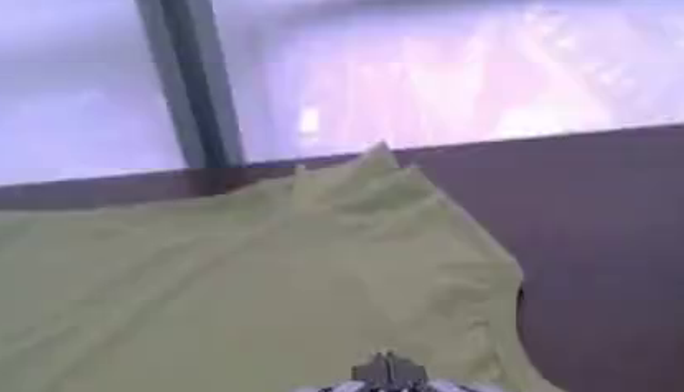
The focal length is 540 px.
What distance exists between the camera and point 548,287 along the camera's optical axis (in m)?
0.43

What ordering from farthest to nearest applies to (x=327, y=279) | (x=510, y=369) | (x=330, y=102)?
1. (x=330, y=102)
2. (x=327, y=279)
3. (x=510, y=369)

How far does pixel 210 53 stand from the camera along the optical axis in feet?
2.54

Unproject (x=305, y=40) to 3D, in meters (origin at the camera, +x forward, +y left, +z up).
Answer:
(0.760, 0.049, 0.212)

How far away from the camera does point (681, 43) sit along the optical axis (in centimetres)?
75.0

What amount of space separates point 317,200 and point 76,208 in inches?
13.18

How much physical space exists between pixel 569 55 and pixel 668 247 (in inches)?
15.55

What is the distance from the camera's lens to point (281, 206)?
63.6 centimetres

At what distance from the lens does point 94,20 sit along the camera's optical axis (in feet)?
2.44

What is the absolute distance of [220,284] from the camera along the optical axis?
0.51m

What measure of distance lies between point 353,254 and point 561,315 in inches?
7.94

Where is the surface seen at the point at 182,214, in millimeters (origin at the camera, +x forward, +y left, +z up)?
(653, 191, -24)

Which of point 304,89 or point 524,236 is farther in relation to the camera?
point 304,89

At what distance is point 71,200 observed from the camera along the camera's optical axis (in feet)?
2.46

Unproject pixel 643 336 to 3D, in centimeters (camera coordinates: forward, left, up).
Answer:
(36.5, -21.4, -9.9)

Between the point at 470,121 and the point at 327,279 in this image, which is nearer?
the point at 327,279

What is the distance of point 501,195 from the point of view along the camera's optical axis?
1.914 feet

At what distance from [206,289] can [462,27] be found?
494mm

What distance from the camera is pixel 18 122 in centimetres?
79.2

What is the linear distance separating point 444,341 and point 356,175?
308mm

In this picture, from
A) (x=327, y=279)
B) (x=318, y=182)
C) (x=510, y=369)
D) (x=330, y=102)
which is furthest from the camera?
(x=330, y=102)

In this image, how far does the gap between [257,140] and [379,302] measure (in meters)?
0.45
